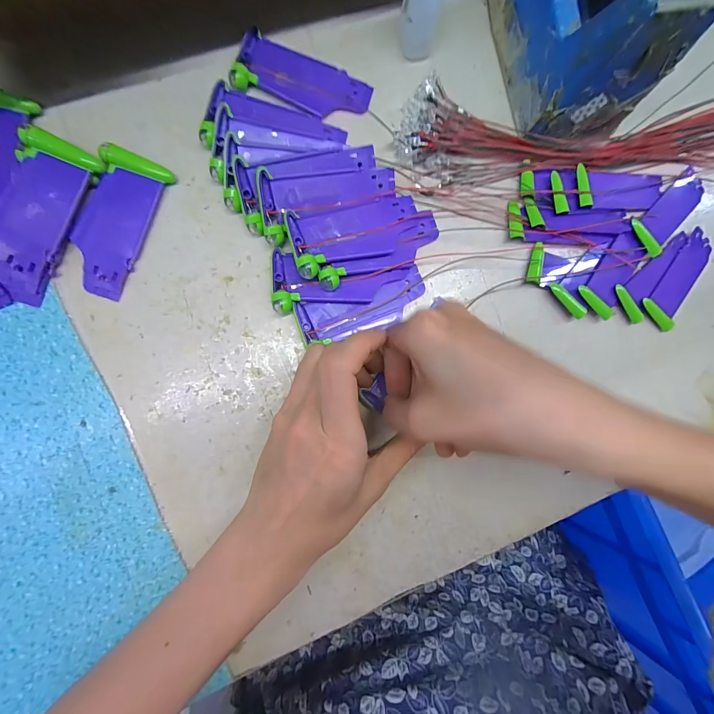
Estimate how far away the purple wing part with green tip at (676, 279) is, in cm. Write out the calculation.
Endpoints: (708, 240), (652, 321)
True span ≈ 7.4 cm
Span in the image = √((708 − 652)² + (321 − 240)²) = 98 px
Focal length ≈ 350 px
Depth = focal length × true span ÷ span in the image = 350 × 7.4 ÷ 98 = 26.4 cm
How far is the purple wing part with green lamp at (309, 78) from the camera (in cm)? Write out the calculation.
Endpoints: (239, 49), (368, 110)
True span ≈ 9.7 cm
Span in the image = √((368 − 239)² + (110 − 49)²) = 143 px
Depth = focal length × true span ÷ span in the image = 350 × 9.7 ÷ 143 = 23.7 cm
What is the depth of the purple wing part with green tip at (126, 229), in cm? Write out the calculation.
Endpoints: (149, 159), (85, 290)
True span ≈ 9.1 cm
Span in the image = √((149 − 85)² + (290 − 159)²) = 146 px
Depth = focal length × true span ÷ span in the image = 350 × 9.1 ÷ 146 = 21.8 cm
